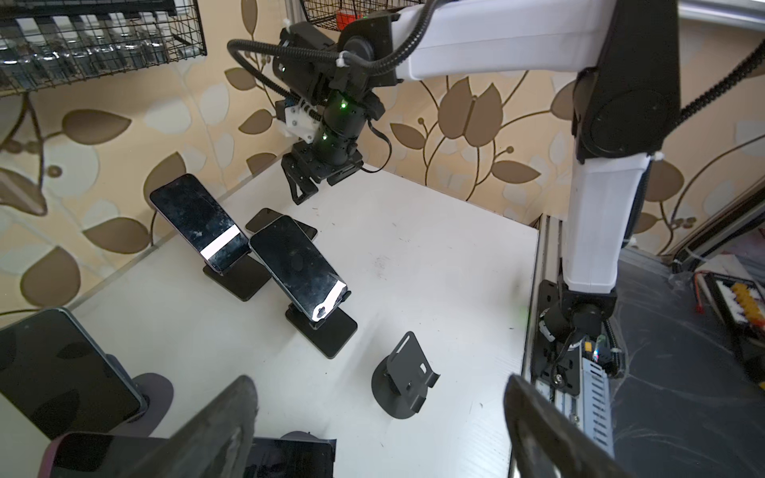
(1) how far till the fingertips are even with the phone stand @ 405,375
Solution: 17.5 cm.
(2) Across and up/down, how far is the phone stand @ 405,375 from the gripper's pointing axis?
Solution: Right by 3.3 cm, then down by 22.0 cm.
